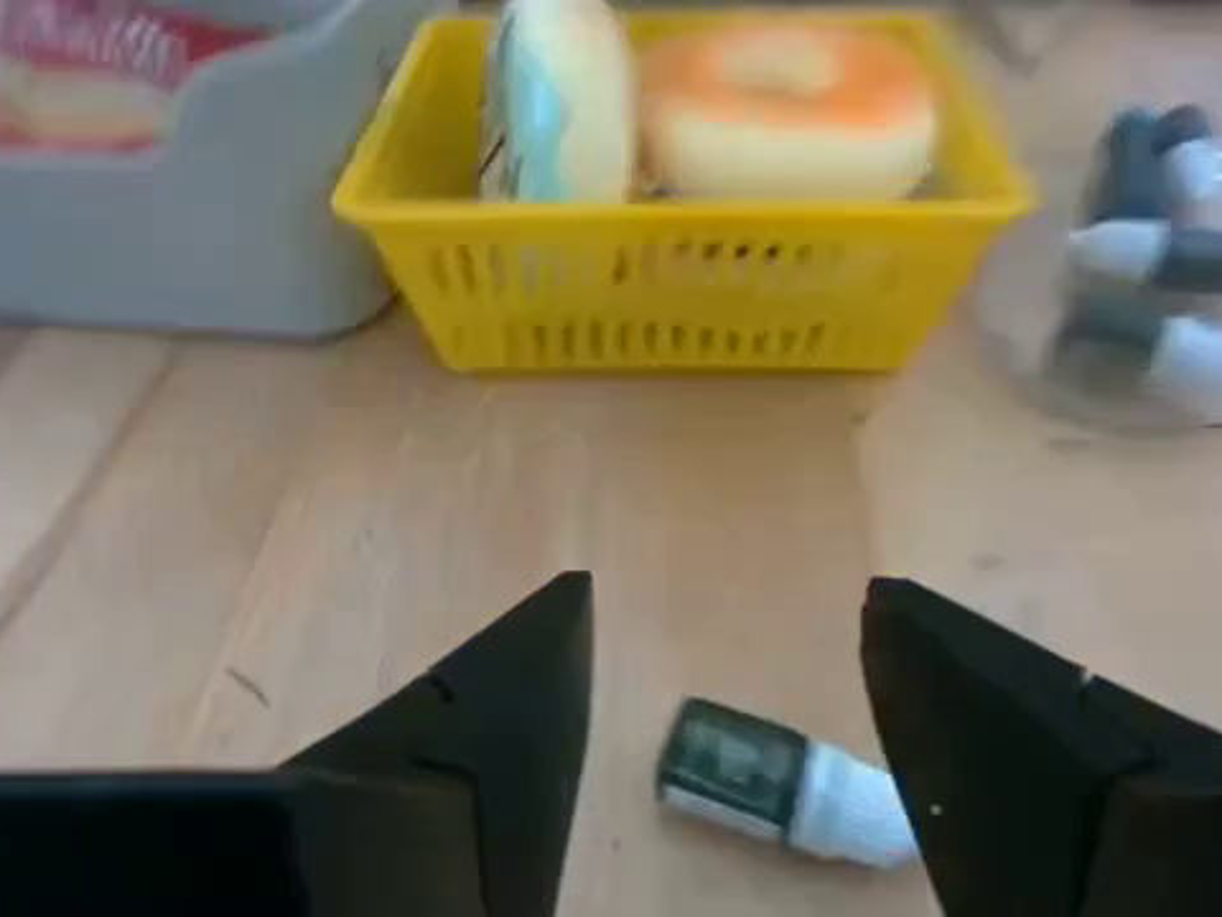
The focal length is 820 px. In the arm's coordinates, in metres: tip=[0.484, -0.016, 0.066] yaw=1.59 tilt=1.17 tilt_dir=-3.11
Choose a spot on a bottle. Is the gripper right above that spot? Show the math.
Bottle: pixel (787, 775)
Spot straight below the gripper: (714, 756)
Gap right in the picture ≈ 0.012 m
Gap up in the picture ≈ -0.003 m
Picture right, in the arm's axes = (cos(yaw), sin(yaw)) = (cos(1.59), sin(1.59)) = (-0.019, 1.000)
Picture up, in the arm's axes = (-sin(yaw), cos(yaw)) = (-1.000, -0.019)
Move = gap right × picture right + gap up × picture up = 0.012 × (-0.019, 1.000) + (-0.003) × (-1.000, -0.019) = (0.003, 0.012) m
New position = tip + move = (0.484, -0.016) + (0.003, 0.012) = (0.487, -0.004) m
Distance to move = √(0.003² + 0.012²) = 0.012 m
Lined up (within 0.02 m)? 0.012 < 0.02, so yes
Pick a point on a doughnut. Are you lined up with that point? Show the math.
Doughnut: pixel (790, 103)
Spot straight below the gripper: (714, 756)
Gap right in the picture ≈ 0.024 m
Gap up in the picture ≈ 0.137 m
Picture right, in the arm's axes = (cos(yaw), sin(yaw)) = (cos(1.59), sin(1.59)) = (-0.019, 1.000)
Picture up, in the arm's axes = (-sin(yaw), cos(yaw)) = (-1.000, -0.019)
Move = gap right × picture right + gap up × picture up = 0.024 × (-0.019, 1.000) + 0.137 × (-1.000, -0.019) = (-0.137, 0.021) m
New position = tip + move = (0.484, -0.016) + (-0.137, 0.021) = (0.347, 0.005) m
Distance to move = √((-0.137)² + 0.021²) = 0.139 m
Lined up (within 0.02 m)? 0.139 ≥ 0.02, so no
